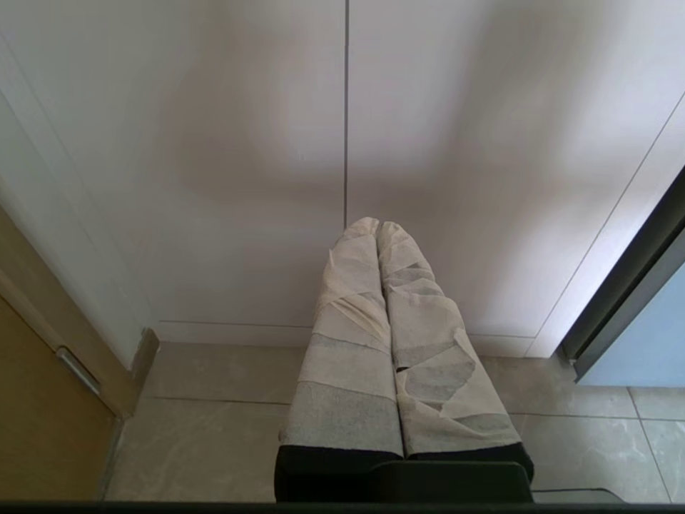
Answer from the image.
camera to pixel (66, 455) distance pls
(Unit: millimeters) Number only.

812

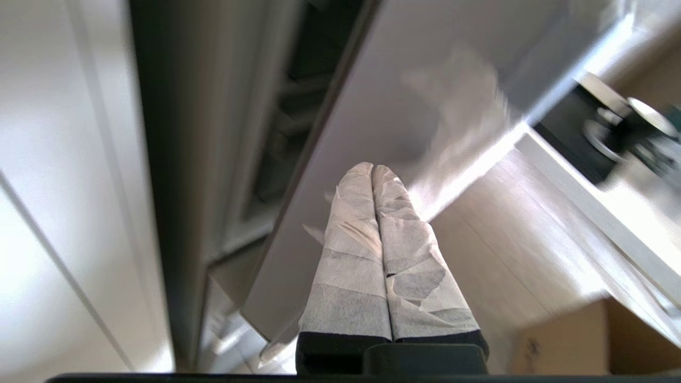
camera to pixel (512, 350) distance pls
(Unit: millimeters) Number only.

1377

